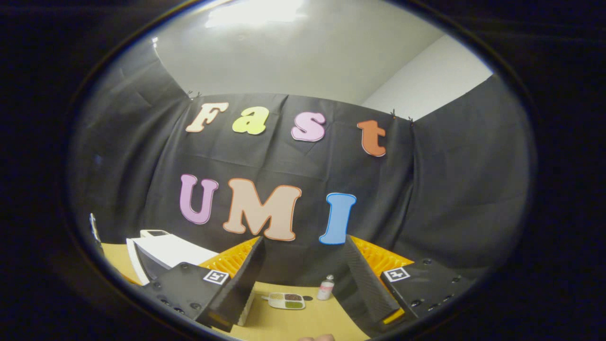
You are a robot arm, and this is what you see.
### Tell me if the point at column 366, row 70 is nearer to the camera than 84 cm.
no

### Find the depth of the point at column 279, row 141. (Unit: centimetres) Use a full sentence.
The estimated depth of the point at column 279, row 141 from the camera is 83.6 cm.

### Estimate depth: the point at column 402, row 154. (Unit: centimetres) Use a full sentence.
Relative to the camera, the point at column 402, row 154 sits at a depth of 83.7 cm.

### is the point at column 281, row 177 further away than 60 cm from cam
yes

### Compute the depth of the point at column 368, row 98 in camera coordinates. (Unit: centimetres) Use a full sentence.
The distance between the lens and the point at column 368, row 98 is 163.4 cm.

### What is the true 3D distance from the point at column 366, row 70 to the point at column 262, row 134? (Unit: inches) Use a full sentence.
The 3D distance between the point at column 366, row 70 and the point at column 262, row 134 comes to 53.9 in.

